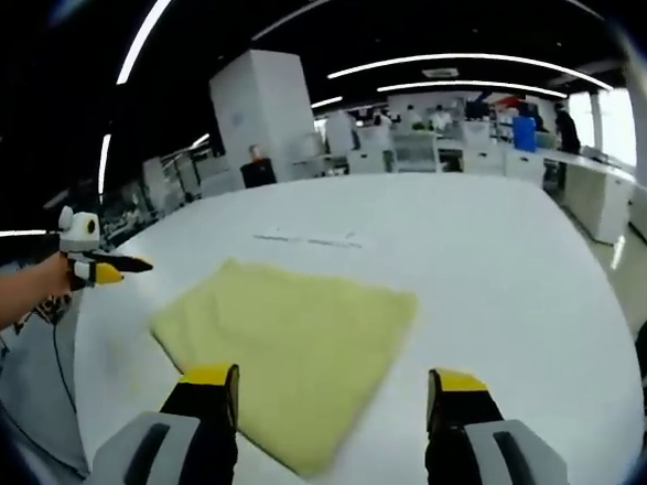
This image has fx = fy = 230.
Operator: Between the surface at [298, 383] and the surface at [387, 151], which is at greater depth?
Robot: the surface at [387, 151]
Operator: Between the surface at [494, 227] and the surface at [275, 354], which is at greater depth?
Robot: the surface at [494, 227]
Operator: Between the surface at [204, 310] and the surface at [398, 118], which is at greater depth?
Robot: the surface at [398, 118]
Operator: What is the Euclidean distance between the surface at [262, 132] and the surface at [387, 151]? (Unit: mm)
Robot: ~1520 millimetres
